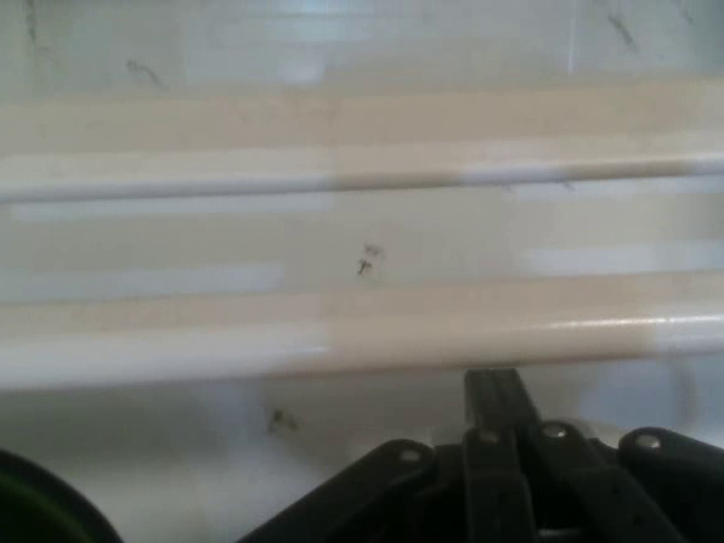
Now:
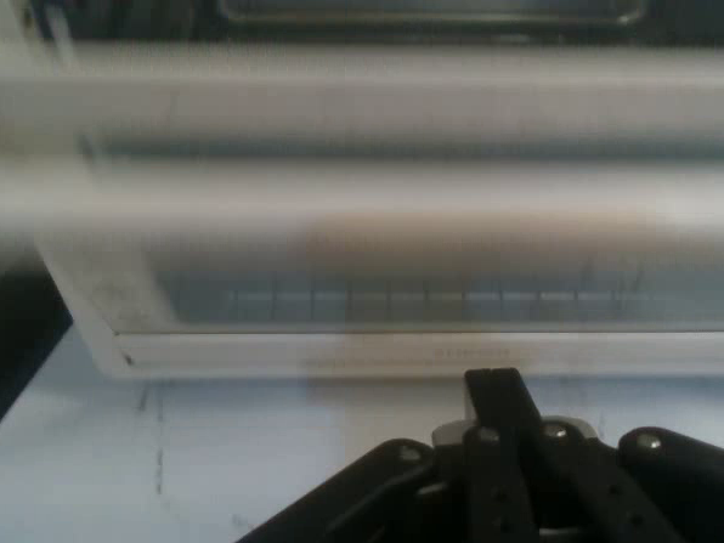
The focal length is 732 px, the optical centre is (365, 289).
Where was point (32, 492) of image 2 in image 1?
out of view
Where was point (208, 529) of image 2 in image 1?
[97, 88]
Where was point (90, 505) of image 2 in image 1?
out of view
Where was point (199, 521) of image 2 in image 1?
[85, 81]
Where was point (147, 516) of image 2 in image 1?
[18, 76]
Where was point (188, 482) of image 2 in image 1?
[68, 39]
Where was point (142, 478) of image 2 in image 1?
[9, 34]
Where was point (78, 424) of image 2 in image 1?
out of view
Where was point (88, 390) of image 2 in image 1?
out of view
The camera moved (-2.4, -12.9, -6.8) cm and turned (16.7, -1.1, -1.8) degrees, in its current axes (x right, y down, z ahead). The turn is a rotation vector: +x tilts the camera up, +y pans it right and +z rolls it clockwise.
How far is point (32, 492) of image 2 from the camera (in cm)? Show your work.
Match in image 1: out of view, so can't triangulate
Estimated depth ≈ 42.2 cm
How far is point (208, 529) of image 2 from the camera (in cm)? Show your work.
Match in image 1: (97, 88)
Lens distortion: small
With the camera's turn undone = (97, 88) rotated by (-16.7, 1.1, 1.8) degrees = (125, 299)
Disparity in y = 299 − 529 = -230 px
Pixels from centre = 299 − 289 = 10 px
Depth = (focal length × move down − pixels from centre × move ahead) / disparity = (732 × (-12.9) − 10 × (-6.8)) / (-230) = (-9442.8 − (-68)) / (-230) = -9374.8 / (-230) = 40.8 cm
